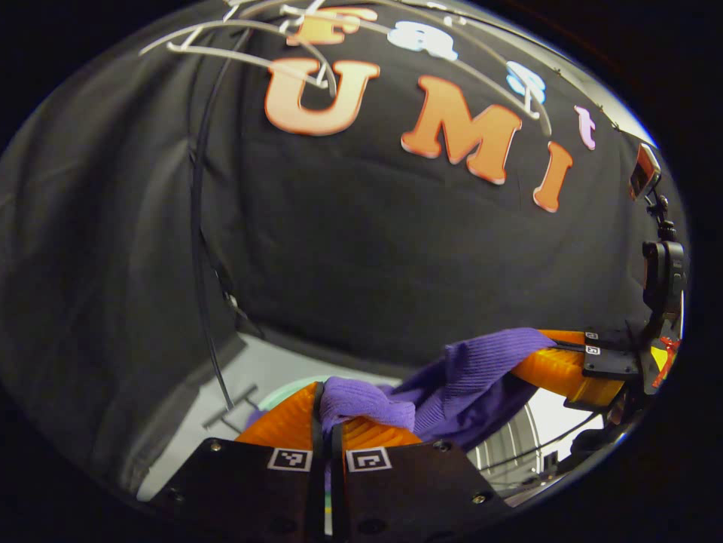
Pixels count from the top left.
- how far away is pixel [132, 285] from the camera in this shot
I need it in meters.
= 0.427
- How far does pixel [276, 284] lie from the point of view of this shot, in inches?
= 34.3
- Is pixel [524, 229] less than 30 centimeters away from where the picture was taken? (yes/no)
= no
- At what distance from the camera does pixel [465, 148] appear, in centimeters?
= 57.0
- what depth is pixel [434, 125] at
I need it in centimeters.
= 53.8
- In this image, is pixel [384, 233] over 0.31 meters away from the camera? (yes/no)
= yes
